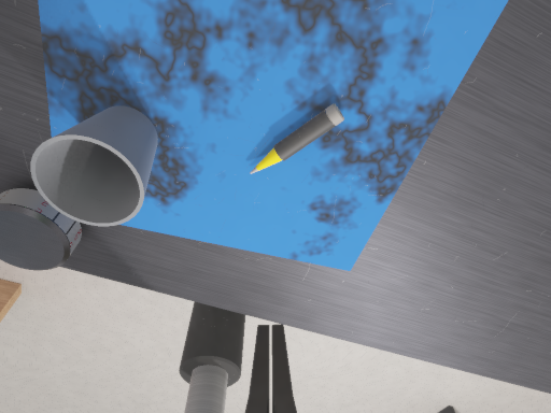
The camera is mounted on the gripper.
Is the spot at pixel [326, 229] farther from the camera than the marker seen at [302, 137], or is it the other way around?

The spot at pixel [326, 229].

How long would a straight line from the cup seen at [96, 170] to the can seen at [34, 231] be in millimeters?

98 millimetres.

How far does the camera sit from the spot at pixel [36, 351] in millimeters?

1761 millimetres.

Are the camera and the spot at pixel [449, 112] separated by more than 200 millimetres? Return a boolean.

True

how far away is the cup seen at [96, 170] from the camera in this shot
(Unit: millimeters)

300 millimetres.

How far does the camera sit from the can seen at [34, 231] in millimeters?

334 millimetres.

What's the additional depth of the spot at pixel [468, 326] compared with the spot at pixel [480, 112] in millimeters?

179 millimetres.

